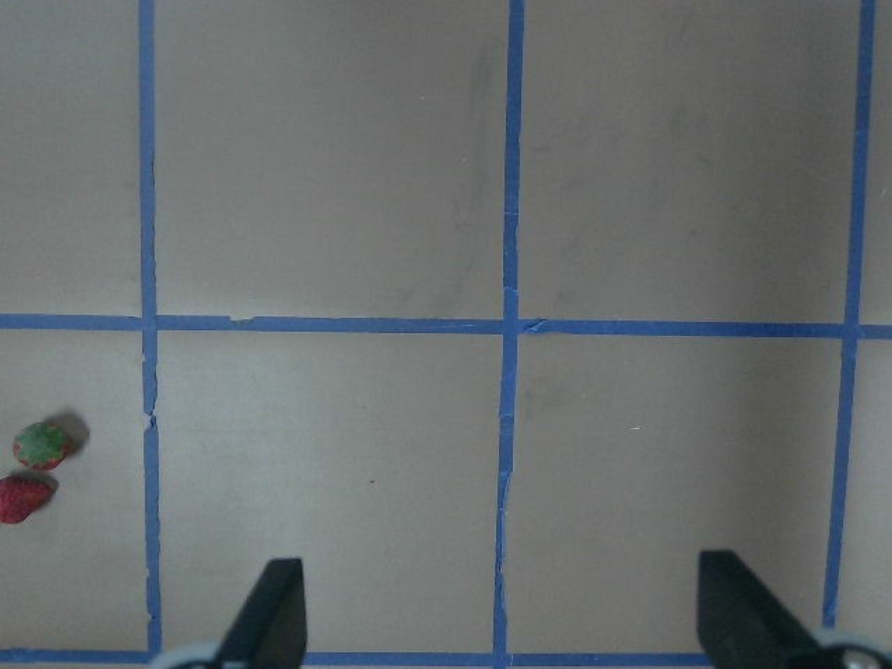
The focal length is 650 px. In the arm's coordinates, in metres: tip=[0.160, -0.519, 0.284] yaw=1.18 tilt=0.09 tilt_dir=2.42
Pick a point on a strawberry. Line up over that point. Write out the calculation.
Strawberry: at (22, 495)
Where the gripper would land: (459, 413)
Gap right in the image ≈ -0.288 m
Gap up in the image ≈ -0.044 m
Image right, in the arm's axes = (cos(yaw), sin(yaw)) = (cos(1.18), sin(1.18)) = (0.381, 0.925)
Image up, in the arm's axes = (-sin(yaw), cos(yaw)) = (-0.925, 0.381)
Move = gap right * image right + gap up * image up = -0.288 * (0.381, 0.925) + (-0.044) * (-0.925, 0.381) = (-0.069, -0.283) m
New position = tip + move = (0.160, -0.519) + (-0.069, -0.283) = (0.091, -0.802) m
Distance to move = sqrt((-0.069)^2 + (-0.283)^2) = 0.291 m
Already lined up (within 0.02 m)? 0.291 >= 0.02, so no
